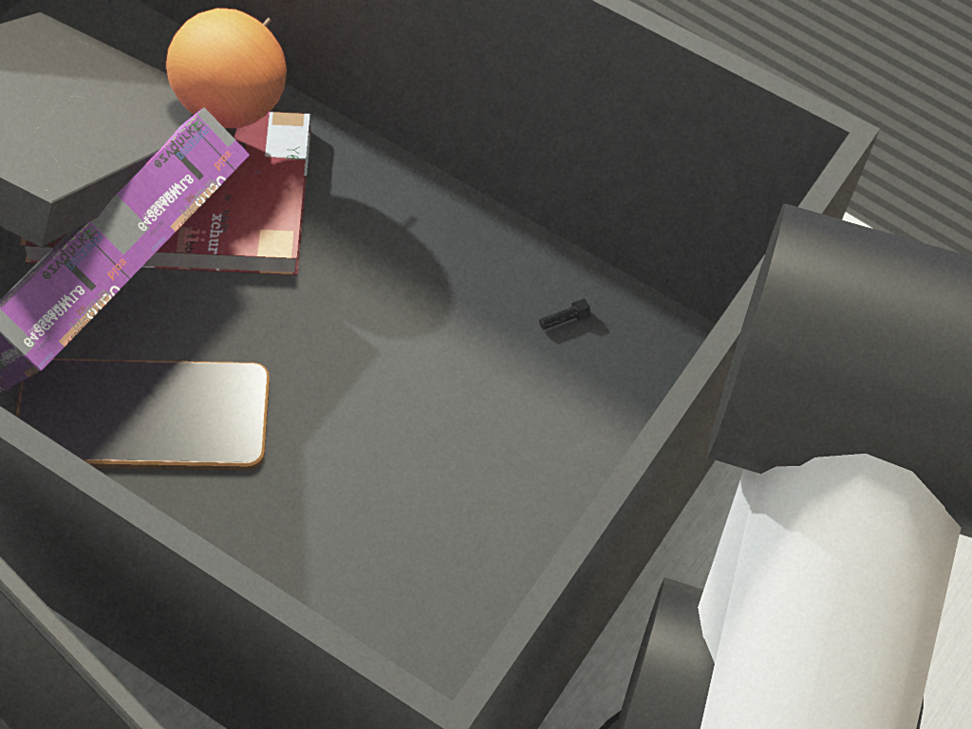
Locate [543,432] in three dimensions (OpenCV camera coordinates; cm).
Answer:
(3.5, 4.2, 100.1)

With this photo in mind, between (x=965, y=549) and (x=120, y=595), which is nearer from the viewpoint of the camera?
(x=120, y=595)

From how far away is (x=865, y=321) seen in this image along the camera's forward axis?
61.4 centimetres

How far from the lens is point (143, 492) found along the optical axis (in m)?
0.964

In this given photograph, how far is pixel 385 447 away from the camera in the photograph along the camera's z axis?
98.9 centimetres

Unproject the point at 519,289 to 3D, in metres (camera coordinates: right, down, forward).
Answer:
(0.022, -0.049, 1.055)

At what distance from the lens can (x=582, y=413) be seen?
1.010 m

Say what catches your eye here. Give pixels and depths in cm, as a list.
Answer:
- bolt [565, 315]: 103.6 cm
- phone [151, 412]: 98.2 cm

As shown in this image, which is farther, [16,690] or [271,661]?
[16,690]

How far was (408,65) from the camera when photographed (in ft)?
3.399

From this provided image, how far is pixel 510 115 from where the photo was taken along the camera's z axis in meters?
1.014

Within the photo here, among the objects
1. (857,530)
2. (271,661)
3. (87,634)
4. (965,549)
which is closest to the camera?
(857,530)

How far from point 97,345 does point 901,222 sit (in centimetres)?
129.4

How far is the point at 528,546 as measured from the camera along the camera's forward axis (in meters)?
0.960

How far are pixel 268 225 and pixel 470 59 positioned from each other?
0.557ft

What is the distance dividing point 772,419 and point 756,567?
0.064 metres

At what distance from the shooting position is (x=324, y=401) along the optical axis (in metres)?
1.003

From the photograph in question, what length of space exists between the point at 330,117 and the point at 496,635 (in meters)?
0.392
